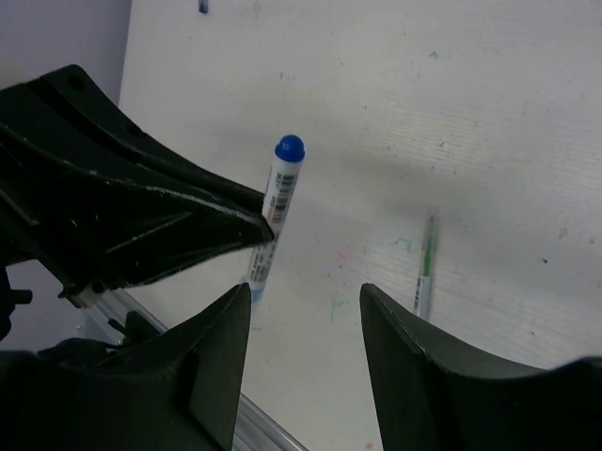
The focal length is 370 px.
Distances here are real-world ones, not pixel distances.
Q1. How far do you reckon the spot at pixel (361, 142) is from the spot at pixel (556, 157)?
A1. 14.5 centimeters

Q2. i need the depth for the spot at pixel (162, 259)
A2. 18.3 centimeters

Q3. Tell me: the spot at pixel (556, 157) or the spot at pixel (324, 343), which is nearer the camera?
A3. the spot at pixel (556, 157)

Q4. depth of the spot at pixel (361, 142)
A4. 32.0 centimeters

